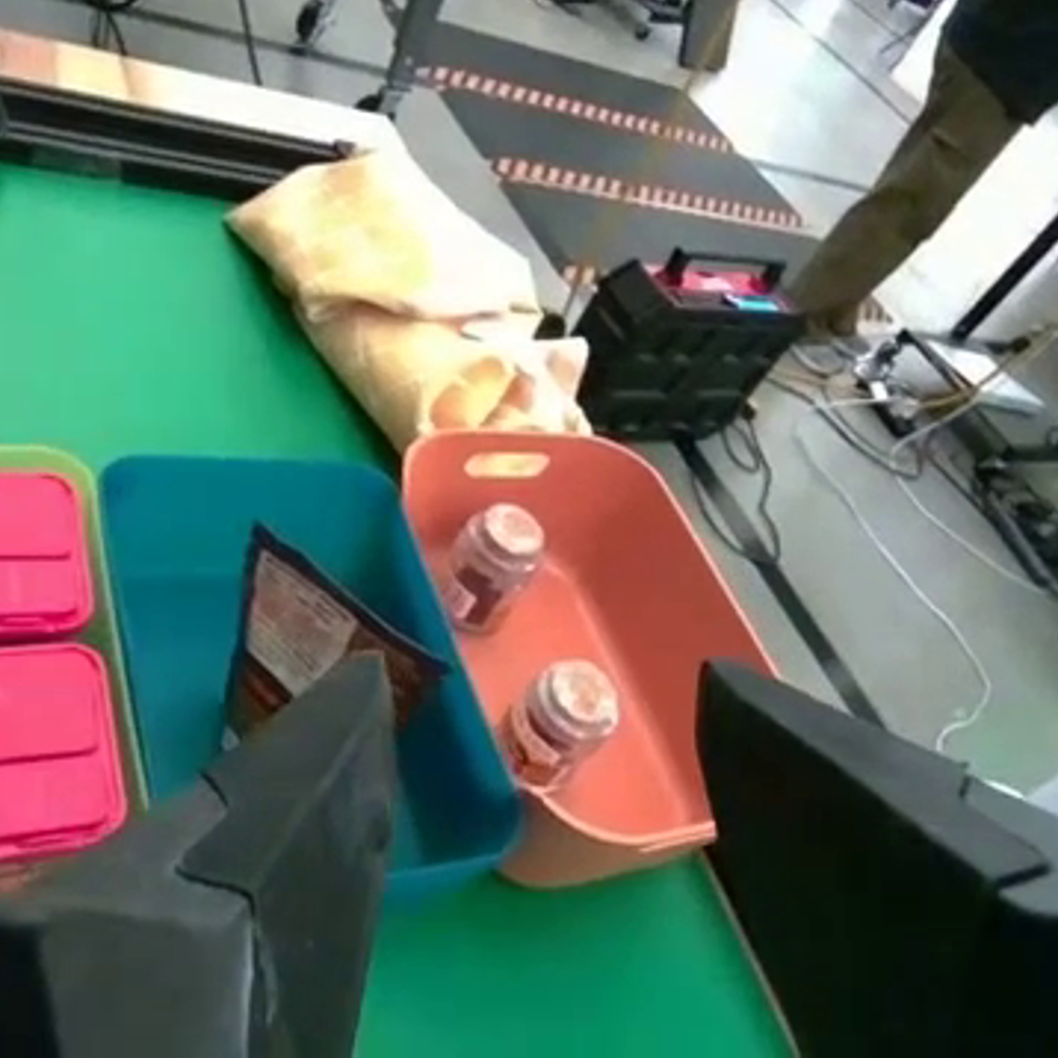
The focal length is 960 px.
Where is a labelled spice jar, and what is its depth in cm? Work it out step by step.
Position in the image: (497, 551)
Endpoints: (454, 550), (525, 585)
Size in the image = sqrt((525 - 454)**2 + (585 - 550)**2) = 79 px
Real size ~ 3.8 cm
Distance from the camera = focal length * real size / size in the image = 960 * 3.8 / 79 = 46.2 cm
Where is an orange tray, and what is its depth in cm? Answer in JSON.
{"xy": [628, 604], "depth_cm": 49.5}
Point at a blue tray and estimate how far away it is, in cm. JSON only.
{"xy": [181, 506], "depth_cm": 40.4}
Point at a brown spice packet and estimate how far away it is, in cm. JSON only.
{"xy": [308, 625], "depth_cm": 33.5}
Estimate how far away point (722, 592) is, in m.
0.448
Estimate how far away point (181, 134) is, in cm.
66.0
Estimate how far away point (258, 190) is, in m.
0.665
